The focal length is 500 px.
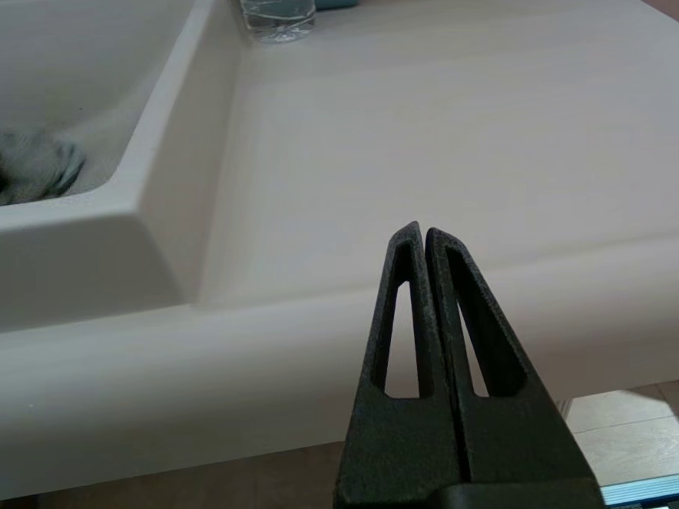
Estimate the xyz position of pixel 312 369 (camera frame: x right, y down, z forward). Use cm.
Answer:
(-1.0, 4.6, 19.9)

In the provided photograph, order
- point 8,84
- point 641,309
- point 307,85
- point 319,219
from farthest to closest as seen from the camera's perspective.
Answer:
point 8,84
point 307,85
point 319,219
point 641,309

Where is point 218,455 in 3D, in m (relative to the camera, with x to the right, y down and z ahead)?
(-0.052, 0.088, 0.219)

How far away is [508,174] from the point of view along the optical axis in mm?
265

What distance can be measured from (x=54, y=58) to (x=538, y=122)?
410 millimetres

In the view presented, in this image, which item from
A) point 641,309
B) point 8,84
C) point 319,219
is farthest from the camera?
point 8,84

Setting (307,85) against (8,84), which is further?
(8,84)

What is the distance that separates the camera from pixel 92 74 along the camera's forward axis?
0.46 meters

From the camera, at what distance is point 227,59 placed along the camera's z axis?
377 millimetres

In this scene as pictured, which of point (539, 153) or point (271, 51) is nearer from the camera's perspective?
point (539, 153)

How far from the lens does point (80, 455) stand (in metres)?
0.21

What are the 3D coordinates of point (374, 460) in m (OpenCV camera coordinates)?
(0.005, 0.029, 0.069)

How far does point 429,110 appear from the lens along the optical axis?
32.6 cm

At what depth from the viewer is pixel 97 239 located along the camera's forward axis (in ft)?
0.66

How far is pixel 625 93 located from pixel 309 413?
283mm

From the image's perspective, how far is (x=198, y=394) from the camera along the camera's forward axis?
0.664 ft

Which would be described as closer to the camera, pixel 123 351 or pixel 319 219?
pixel 123 351

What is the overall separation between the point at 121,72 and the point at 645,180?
42.5 cm

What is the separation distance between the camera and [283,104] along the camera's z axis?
14.01 inches

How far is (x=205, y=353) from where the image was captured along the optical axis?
0.667 feet

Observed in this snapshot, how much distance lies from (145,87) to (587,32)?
0.38 m

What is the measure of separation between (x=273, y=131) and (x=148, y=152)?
0.12 m

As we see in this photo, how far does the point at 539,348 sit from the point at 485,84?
0.22m
